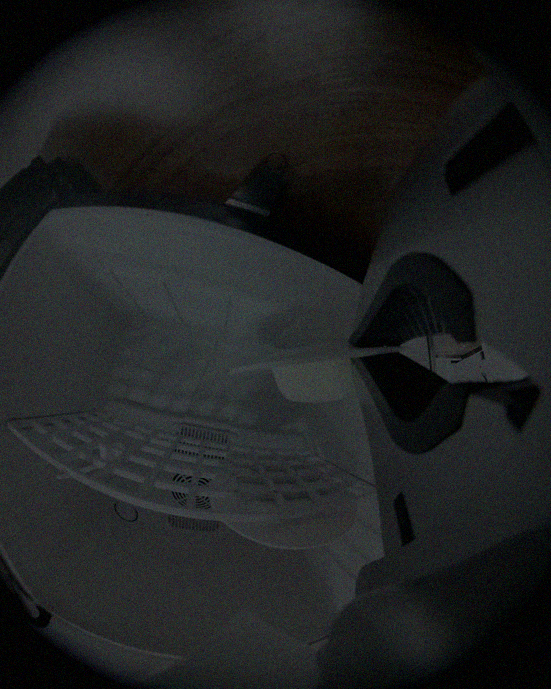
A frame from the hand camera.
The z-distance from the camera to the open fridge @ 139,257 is 10.4 centimeters.
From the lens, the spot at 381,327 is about 8.3 centimeters away.
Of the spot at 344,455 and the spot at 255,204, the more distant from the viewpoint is the spot at 344,455.
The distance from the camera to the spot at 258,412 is 26.7 centimeters.
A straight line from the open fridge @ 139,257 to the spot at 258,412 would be 26.5 centimeters long.
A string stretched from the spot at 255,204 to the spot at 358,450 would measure 26.7 centimeters.
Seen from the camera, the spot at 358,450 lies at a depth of 16.7 centimeters.
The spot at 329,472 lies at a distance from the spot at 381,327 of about 19.5 centimeters.
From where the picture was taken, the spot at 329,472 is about 17.2 centimeters away.
